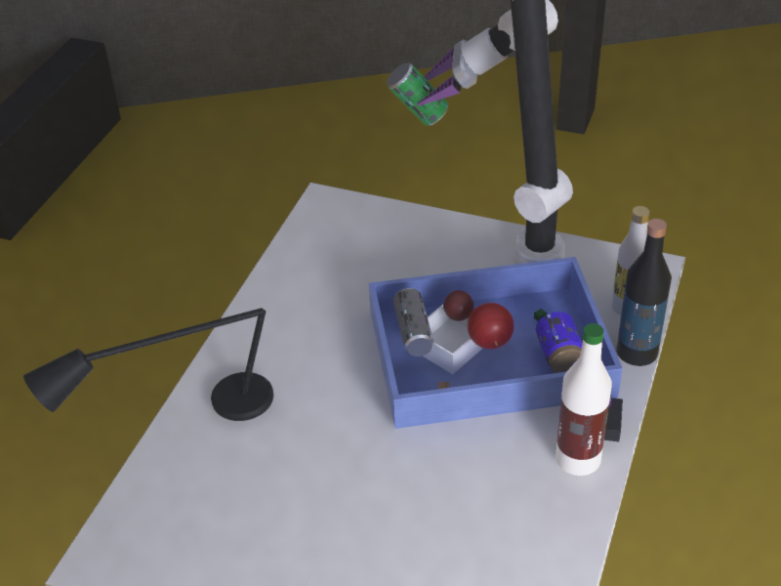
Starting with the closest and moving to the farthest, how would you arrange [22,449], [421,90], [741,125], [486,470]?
[486,470] → [421,90] → [22,449] → [741,125]

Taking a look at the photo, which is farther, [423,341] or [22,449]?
[22,449]

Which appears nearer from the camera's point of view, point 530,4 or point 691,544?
point 530,4

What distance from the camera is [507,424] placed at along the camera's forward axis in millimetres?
2049

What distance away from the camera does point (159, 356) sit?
3512 mm

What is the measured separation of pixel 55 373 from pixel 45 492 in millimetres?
1433

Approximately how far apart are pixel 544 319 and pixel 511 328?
0.296 ft

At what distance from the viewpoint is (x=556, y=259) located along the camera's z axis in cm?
225.1

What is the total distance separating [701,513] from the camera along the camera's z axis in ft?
9.97

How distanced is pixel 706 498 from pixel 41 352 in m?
1.96

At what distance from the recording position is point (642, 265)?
201.0cm

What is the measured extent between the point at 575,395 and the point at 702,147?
8.502 ft

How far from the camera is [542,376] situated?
2028 mm

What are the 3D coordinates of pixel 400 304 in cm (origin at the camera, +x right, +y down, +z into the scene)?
(1.9, 2.0, 213.8)

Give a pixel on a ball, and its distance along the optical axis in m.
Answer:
(458, 305), 2.140 m

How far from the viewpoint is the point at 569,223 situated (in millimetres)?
3916

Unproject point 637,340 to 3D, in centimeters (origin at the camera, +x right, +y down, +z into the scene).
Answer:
(43.9, 8.4, 210.1)

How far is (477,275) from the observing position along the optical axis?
2.24 meters

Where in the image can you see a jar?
(558, 341)
